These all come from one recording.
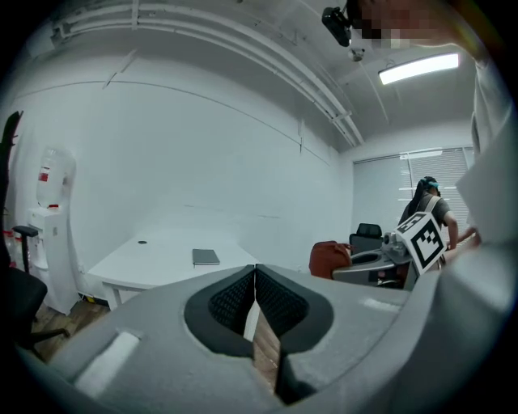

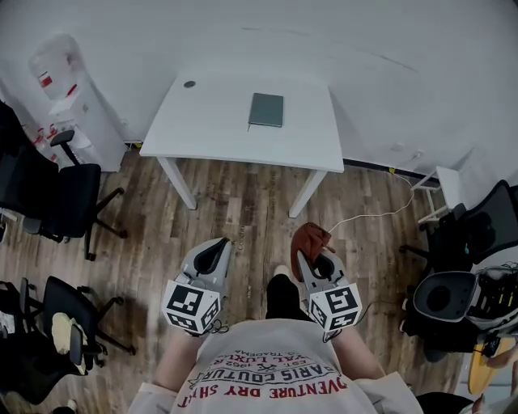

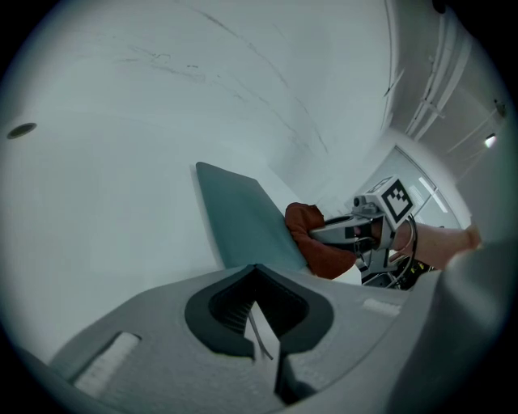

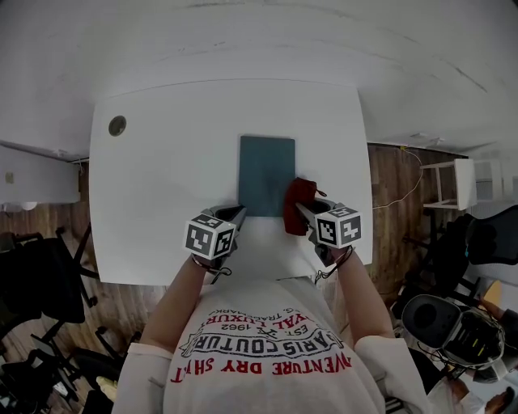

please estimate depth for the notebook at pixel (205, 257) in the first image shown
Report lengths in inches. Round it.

27 in

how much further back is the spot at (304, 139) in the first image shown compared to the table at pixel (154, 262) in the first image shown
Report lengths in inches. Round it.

48 in

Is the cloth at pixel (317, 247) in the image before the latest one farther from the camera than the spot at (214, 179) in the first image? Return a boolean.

False

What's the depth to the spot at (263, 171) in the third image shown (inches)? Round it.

18 in

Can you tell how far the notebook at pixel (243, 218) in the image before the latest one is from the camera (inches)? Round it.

6 in

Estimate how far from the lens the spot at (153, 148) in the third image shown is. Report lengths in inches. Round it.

6 in

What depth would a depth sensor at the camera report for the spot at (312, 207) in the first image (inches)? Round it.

69 in

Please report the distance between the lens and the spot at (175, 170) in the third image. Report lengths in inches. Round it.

7 in

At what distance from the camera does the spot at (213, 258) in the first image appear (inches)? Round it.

27 in

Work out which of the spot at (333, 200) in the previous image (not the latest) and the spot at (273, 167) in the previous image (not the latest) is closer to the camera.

The spot at (273, 167) in the previous image (not the latest)

